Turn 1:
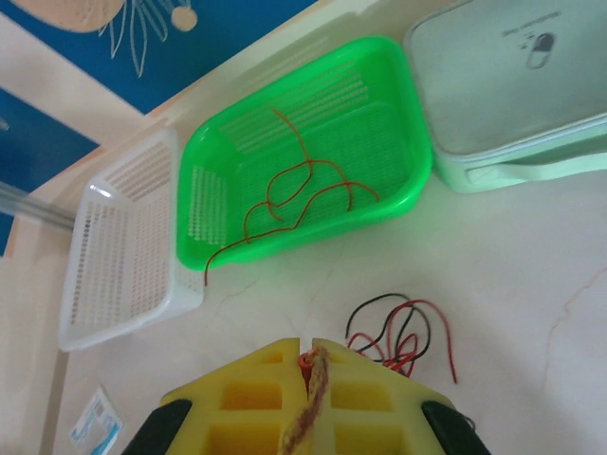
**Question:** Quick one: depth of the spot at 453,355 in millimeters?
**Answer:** 391

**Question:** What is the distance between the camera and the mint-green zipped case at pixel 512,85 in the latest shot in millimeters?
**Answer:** 375

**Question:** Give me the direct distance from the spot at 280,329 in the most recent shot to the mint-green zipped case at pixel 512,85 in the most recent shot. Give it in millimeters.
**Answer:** 398

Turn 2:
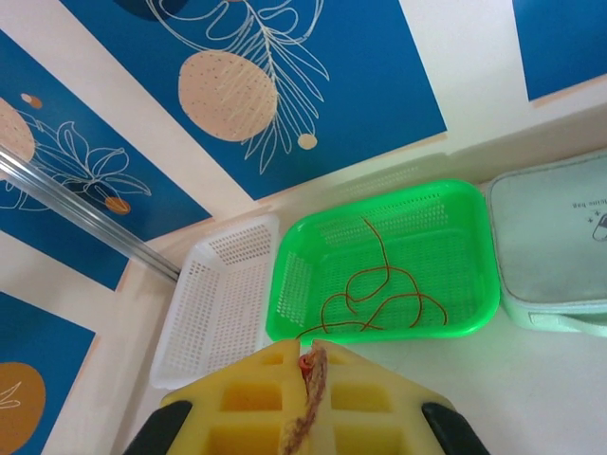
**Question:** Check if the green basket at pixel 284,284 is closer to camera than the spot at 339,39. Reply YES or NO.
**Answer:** NO

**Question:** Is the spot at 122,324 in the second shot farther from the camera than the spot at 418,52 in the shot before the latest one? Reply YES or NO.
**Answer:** YES

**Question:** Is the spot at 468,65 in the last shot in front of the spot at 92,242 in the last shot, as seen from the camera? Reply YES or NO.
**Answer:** YES

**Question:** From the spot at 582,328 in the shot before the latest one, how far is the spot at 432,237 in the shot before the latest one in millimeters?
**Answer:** 169

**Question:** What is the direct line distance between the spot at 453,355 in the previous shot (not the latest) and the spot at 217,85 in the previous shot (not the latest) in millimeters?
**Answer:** 543

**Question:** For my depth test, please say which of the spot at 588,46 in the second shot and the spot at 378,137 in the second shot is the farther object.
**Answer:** spot at 378,137 in the second shot

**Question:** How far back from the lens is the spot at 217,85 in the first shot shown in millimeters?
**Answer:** 635

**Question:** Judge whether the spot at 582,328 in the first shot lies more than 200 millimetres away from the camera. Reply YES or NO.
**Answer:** YES

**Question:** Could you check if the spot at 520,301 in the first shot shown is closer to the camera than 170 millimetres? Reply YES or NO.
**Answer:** NO

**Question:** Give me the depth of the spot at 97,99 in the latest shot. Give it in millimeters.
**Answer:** 652

